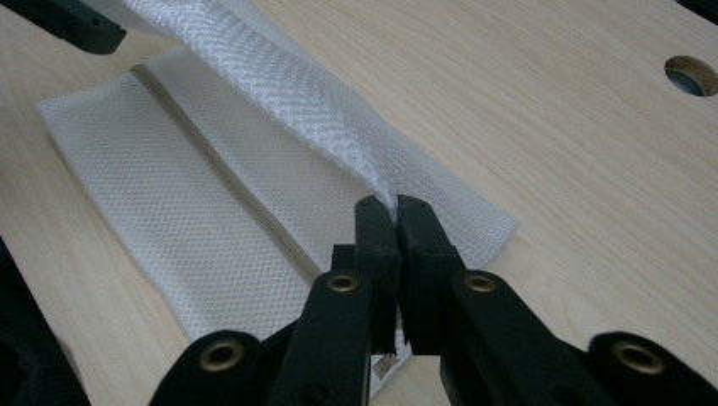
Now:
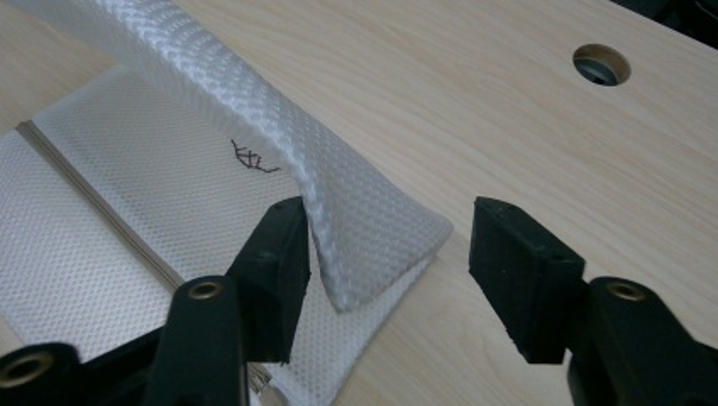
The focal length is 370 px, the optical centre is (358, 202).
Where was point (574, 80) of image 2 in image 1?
[665, 86]
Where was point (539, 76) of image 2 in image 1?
[630, 79]
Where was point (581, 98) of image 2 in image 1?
[670, 104]
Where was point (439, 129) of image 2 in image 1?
[532, 113]
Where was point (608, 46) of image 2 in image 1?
[700, 60]
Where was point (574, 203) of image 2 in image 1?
[657, 197]
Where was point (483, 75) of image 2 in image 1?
[576, 70]
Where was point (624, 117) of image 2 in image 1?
[711, 126]
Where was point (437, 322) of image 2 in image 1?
[523, 281]
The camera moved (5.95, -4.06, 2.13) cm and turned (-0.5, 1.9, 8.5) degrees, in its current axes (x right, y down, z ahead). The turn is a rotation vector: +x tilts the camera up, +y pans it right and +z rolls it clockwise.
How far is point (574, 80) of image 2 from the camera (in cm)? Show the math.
Match in image 1: (665, 86)
Lens distortion: small
Without the rotation = (665, 86) rotated by (0.5, -1.9, -8.5) degrees = (626, 43)
Shift in x = 626 - 574 = 52 px
Pixels from centre = 626 - 358 = 268 px
Depth = (focal length * move right - pixels from centre * move ahead) / shift = (370 * 5.95 - 268 * 2.13) / 52 = (2201.5 - 570.84) / 52 = 1630.66 / 52 = 31.4 cm
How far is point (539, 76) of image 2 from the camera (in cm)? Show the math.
Match in image 1: (630, 79)
Lens distortion: small
Without the rotation = (630, 79) rotated by (0.5, -1.9, -8.5) degrees = (592, 41)
Shift in x = 592 - 539 = 53 px
Pixels from centre = 592 - 358 = 234 px
Depth = (focal length * move right - pixels from centre * move ahead) / shift = (370 * 5.95 - 234 * 2.13) / 53 = (2201.5 - 498.42) / 53 = 1703.08 / 53 = 32.1 cm
